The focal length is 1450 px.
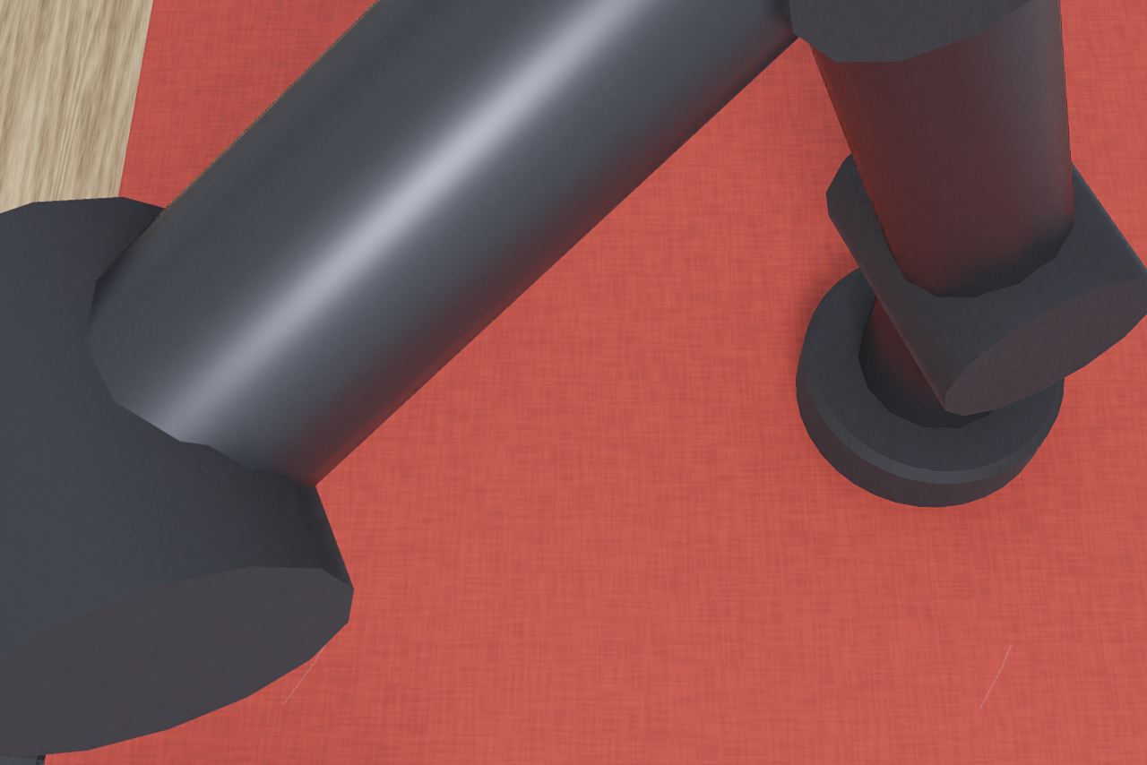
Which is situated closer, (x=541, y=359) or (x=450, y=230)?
(x=450, y=230)

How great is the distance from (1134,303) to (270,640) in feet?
1.11

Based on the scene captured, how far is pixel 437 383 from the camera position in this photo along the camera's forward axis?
656 millimetres

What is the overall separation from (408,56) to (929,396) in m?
0.36

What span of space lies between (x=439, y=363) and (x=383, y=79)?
0.205ft

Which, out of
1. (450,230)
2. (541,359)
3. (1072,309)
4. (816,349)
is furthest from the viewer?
(541,359)

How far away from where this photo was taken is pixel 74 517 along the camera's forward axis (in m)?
0.27

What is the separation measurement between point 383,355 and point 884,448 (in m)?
0.35

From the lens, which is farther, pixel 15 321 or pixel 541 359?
pixel 541 359

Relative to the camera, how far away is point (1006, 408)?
60.7cm

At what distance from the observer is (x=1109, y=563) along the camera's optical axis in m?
0.61

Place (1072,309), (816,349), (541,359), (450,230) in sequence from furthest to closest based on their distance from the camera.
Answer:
(541,359) > (816,349) > (1072,309) > (450,230)

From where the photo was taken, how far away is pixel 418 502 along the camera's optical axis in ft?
2.07

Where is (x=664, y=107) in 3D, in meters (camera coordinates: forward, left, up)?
(0.283, -0.018, 0.054)

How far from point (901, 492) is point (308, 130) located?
0.39m

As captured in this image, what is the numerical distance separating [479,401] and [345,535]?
0.09 m

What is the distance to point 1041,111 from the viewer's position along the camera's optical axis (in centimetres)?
39.1

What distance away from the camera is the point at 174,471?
281 mm

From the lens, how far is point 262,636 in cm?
31.0

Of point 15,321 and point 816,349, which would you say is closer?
point 15,321

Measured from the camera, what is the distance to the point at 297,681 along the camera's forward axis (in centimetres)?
59.7

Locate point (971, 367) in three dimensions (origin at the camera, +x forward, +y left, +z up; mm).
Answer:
(499, -137, 5)

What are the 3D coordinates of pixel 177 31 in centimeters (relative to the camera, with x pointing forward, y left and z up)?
(74.7, 20.4, 18.1)
